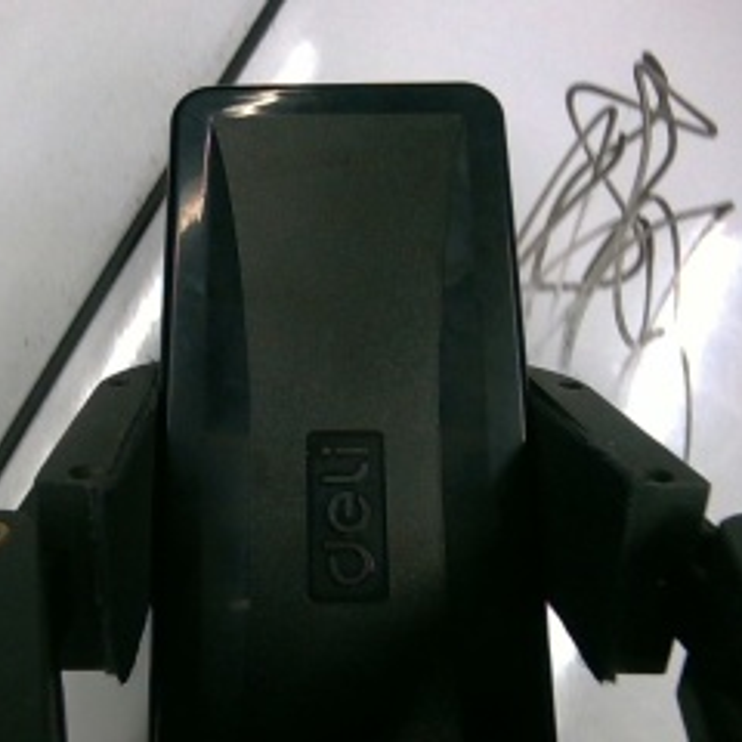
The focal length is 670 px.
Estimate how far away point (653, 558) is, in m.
0.063
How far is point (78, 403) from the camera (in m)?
0.123
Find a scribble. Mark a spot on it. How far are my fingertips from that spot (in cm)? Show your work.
Where the fingertips would meet: pixel (335, 415), depth ≈ 11.4 cm
Scribble: pixel (585, 258), depth ≈ 12.6 cm
Forward = object depth - fingertip depth = 12.6 - 11.4 = 1.2 cm
Right of the fingertips ≈ 4.8 cm
Down from the fingertips ≈ -2.9 cm
Total distance = √(forward² + right² + down²) = √(1.2² + 4.8² + (-2.9)²) = 5.7 cm
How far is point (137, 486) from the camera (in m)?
0.074
